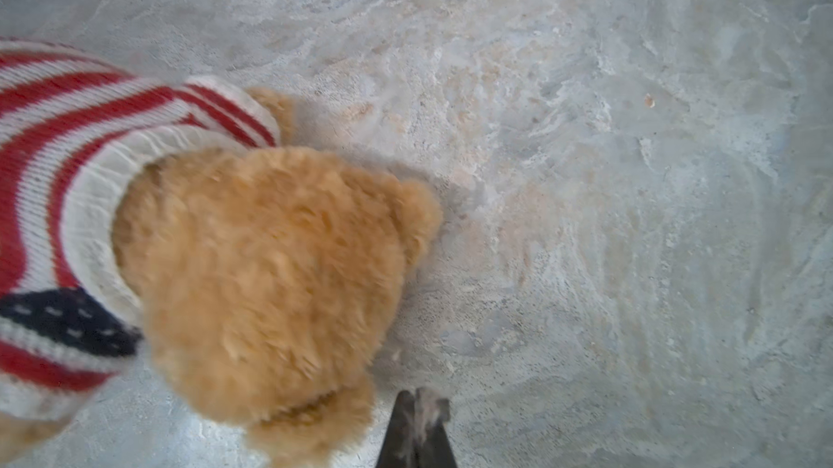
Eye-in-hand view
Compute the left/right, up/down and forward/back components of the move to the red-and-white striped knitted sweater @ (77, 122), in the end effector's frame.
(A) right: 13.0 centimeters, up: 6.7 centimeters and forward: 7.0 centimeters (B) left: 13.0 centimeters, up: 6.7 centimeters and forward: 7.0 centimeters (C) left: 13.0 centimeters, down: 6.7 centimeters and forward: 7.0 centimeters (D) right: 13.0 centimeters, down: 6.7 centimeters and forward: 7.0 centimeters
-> B
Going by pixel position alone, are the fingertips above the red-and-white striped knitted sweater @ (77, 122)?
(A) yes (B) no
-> B
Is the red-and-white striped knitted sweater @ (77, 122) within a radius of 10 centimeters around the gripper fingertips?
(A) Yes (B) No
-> B
